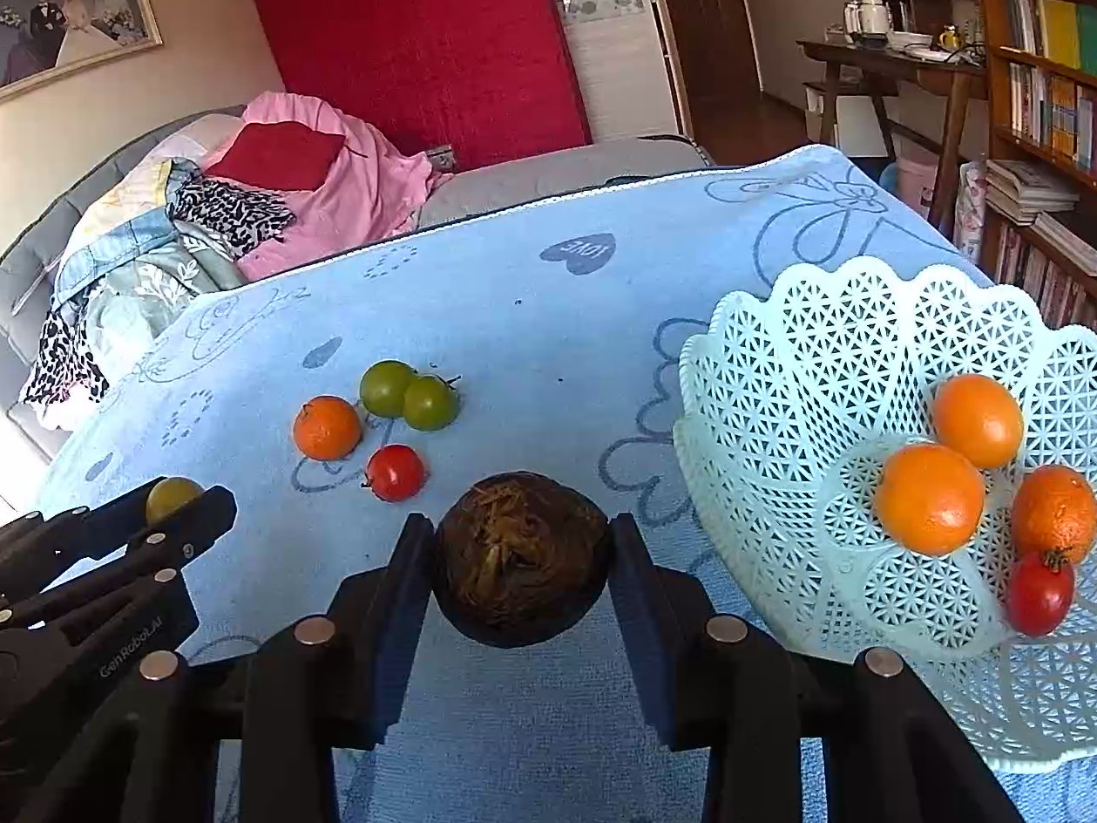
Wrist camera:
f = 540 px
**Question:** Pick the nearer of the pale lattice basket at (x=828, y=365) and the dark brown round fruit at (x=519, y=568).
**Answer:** The dark brown round fruit.

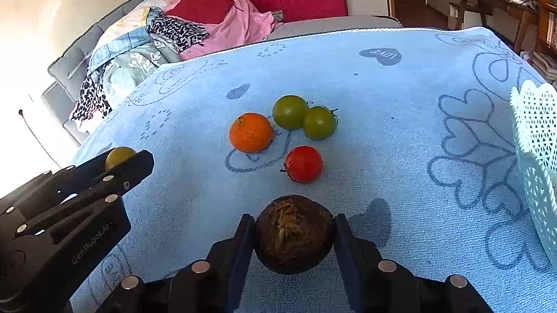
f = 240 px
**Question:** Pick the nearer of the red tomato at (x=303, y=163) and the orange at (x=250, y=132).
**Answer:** The red tomato.

